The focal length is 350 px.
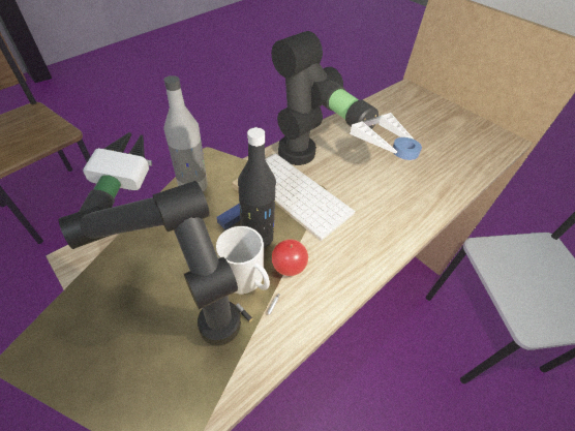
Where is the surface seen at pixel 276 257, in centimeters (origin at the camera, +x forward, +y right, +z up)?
(73.2, -2.3, -8.8)

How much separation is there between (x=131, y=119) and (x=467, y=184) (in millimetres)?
2312

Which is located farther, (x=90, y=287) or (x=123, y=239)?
(x=123, y=239)

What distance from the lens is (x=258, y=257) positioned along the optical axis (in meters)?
0.668

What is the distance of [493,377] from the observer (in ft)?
4.872

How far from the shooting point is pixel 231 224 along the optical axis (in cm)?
84.9

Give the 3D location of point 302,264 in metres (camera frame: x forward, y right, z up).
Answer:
(0.731, 0.031, -0.101)

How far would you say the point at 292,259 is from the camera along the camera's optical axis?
28.36 inches

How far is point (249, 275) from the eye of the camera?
2.267 feet

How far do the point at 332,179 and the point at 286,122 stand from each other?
0.665 ft

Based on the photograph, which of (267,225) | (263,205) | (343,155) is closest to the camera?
(263,205)

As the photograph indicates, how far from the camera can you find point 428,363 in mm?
1511

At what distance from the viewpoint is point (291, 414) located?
4.459ft

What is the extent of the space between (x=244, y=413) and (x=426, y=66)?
129.5 cm

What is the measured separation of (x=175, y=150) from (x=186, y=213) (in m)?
0.339

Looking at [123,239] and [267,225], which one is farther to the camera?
[123,239]

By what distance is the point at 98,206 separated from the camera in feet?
2.137
